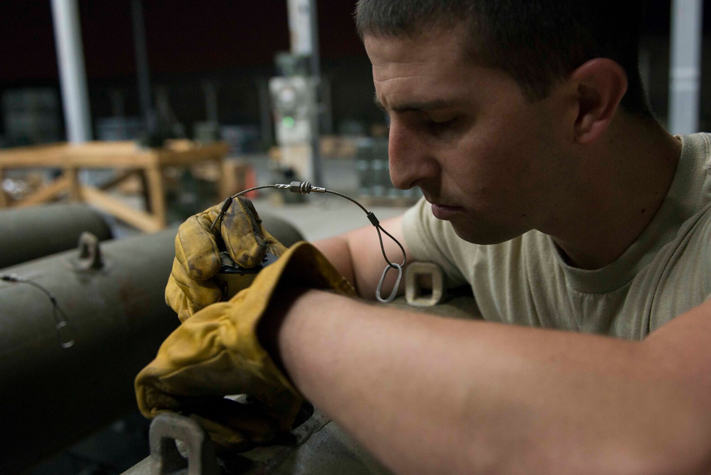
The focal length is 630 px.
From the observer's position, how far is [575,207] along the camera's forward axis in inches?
37.6

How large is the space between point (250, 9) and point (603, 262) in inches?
479

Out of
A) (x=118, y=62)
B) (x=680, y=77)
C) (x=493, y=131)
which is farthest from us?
(x=118, y=62)

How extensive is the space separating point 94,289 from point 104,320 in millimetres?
112

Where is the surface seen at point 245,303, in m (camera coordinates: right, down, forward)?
(-0.13, 0.08, 0.73)

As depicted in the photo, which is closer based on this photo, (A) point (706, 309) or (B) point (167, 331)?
(A) point (706, 309)

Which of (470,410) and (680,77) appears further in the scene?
(680,77)

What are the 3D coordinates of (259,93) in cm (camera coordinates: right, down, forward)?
(-204, -307, 1331)

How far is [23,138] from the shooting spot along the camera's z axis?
6865 mm

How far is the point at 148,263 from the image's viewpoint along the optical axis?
2111 mm

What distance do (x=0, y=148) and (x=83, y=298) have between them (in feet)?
19.9

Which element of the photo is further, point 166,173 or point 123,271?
point 166,173

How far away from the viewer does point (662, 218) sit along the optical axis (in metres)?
0.99

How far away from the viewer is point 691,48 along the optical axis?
4.69 m

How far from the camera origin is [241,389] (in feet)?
2.58

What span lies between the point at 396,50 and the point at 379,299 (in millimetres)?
474

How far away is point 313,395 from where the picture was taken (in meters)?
0.68

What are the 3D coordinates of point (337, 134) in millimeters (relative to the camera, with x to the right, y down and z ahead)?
(-363, -2046, 12422)

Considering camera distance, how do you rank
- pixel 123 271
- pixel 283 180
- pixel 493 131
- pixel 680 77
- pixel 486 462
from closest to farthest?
1. pixel 486 462
2. pixel 493 131
3. pixel 123 271
4. pixel 680 77
5. pixel 283 180

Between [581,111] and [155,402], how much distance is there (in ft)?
2.32

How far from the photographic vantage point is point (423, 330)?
648mm

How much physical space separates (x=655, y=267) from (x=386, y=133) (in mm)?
7932

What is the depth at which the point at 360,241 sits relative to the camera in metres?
1.41
